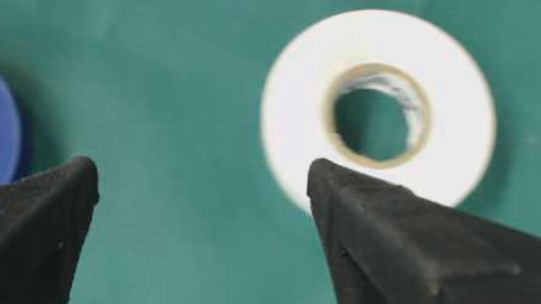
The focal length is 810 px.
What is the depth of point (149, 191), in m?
0.284
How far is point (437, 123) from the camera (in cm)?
26.8
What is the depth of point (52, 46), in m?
0.298
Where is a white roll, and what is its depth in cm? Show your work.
Pixel: (392, 52)
Endpoints: (262, 112), (492, 104)
Apparent span = √((492 - 262)² + (112 - 104)²) = 230 px
Physical span ≈ 7.7 cm
Distance = focal length × physical span / apparent span = 810 × 7.7 / 230 = 27.1 cm
